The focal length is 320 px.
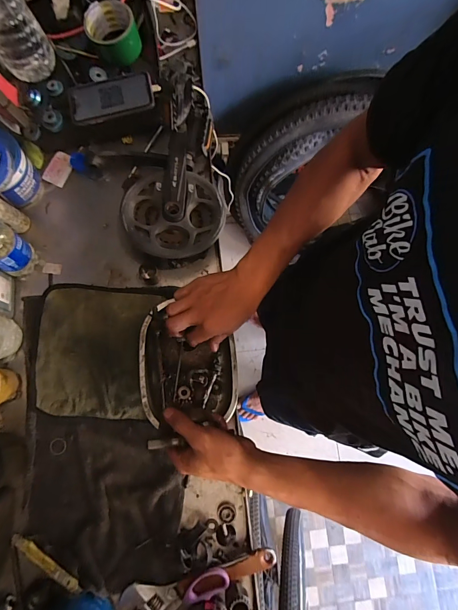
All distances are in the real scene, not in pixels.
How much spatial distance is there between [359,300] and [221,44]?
0.93 metres

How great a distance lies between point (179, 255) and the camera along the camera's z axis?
53.3 cm

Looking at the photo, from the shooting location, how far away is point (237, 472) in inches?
14.71

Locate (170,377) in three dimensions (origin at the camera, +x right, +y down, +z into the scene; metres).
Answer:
(-0.099, 0.121, 0.526)

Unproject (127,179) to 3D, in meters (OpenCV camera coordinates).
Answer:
(-0.194, -0.237, 0.602)

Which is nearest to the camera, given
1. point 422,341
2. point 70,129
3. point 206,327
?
point 422,341

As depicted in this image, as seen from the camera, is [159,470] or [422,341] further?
[159,470]

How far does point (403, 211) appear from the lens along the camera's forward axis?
0.23 m

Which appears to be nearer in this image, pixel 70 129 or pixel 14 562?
pixel 14 562

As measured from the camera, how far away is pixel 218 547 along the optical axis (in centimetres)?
49.3

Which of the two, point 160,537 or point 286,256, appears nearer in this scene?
point 286,256

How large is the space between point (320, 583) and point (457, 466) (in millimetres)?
1456

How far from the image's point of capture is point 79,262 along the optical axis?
0.58 m

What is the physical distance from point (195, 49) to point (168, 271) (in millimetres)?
488

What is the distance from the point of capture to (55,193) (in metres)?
0.61

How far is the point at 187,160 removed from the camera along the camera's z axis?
0.59m

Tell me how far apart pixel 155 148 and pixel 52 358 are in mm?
446

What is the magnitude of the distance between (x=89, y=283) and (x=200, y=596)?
20.58 inches

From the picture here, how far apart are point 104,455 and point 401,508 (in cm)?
42.0

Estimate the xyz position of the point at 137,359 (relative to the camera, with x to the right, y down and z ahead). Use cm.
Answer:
(-15.3, 9.0, 52.5)

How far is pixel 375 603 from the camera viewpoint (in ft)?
4.13

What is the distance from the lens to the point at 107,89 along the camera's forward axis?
57.9cm

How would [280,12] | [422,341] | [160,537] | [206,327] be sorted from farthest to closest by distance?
[280,12]
[160,537]
[206,327]
[422,341]
